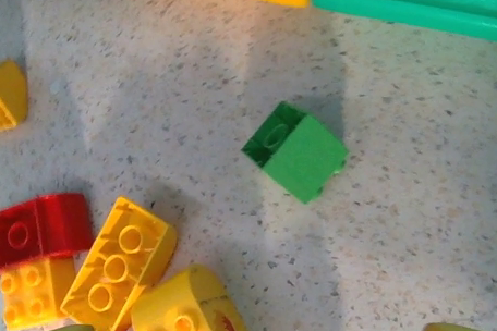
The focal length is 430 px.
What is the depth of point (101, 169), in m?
0.239
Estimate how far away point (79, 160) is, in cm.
24.4
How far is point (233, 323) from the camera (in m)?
0.192
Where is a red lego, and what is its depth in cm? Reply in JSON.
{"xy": [50, 224], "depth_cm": 21.9}
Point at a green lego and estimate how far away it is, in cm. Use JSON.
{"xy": [292, 146], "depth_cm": 17.9}
